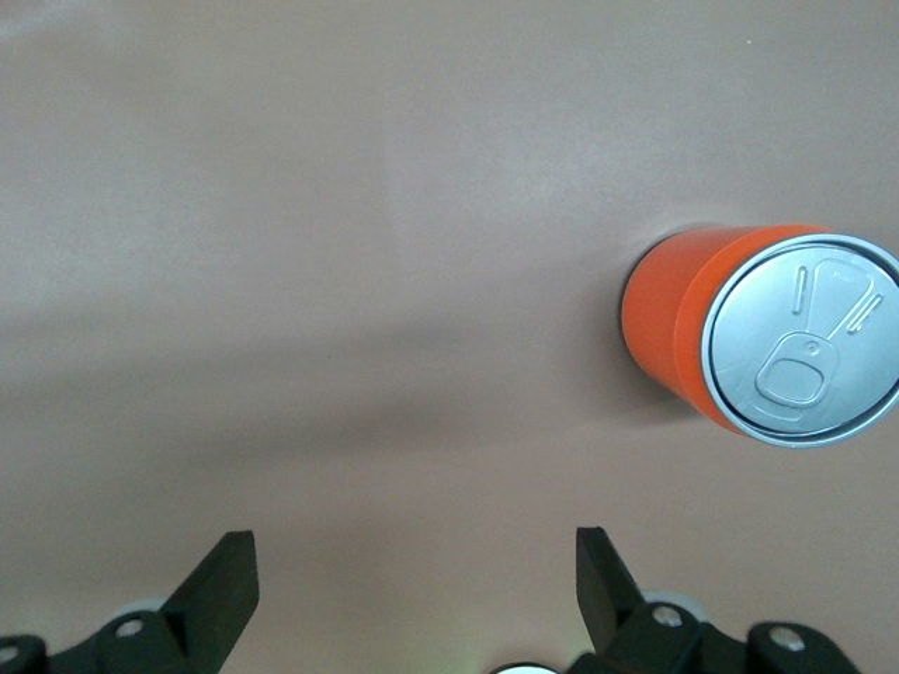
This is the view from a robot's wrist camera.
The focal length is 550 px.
Given the wrist camera frame, should the end effector be moved up or down to point directly at the orange can near [766, 323]?
[A] up
[B] down
=> [A]
How far ahead of the fingertips is the orange can near [766, 323], measured along the gripper's pointing direction?
[A] 45 cm
[B] 8 cm
[C] 14 cm
[D] 25 cm
=> [D]
how much do we shift the wrist sideways to center the fingers on the orange can near [766, 323]
[A] 25 cm to the left
[B] 25 cm to the right
=> [B]
